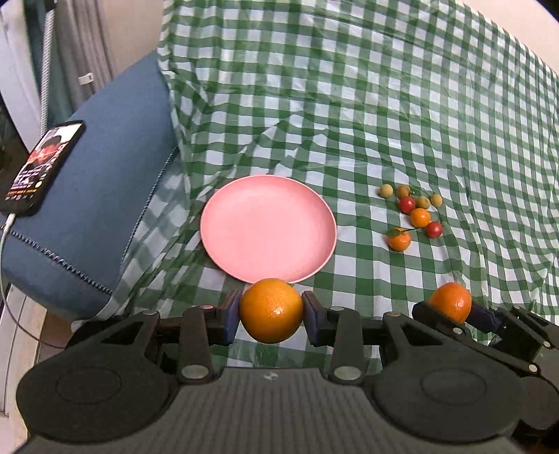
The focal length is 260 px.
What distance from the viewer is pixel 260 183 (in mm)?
427

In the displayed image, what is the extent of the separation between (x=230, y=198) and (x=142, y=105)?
216 mm

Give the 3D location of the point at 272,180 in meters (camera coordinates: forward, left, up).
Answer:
(0.428, 0.001, 0.088)

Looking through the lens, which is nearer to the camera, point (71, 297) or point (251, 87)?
point (71, 297)

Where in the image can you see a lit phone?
[42,166]

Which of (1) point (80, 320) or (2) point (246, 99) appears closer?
(1) point (80, 320)

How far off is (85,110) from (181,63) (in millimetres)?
237

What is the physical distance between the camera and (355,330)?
82 millimetres

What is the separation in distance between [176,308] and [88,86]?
0.73 m

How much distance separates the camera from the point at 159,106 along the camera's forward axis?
36.6cm

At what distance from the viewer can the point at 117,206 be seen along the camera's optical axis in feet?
0.94

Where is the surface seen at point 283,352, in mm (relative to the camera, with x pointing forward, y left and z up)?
(298, -13, -148)

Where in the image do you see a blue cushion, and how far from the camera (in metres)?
(101,196), 0.259 metres

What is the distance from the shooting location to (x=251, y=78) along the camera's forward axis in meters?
0.53

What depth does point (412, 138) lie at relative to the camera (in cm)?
54.2

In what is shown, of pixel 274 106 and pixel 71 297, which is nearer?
pixel 71 297

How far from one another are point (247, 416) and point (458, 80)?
2.704 feet

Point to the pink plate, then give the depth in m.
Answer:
[268,228], 0.393 m

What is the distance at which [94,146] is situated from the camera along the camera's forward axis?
267 mm

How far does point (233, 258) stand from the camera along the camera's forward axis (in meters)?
0.35
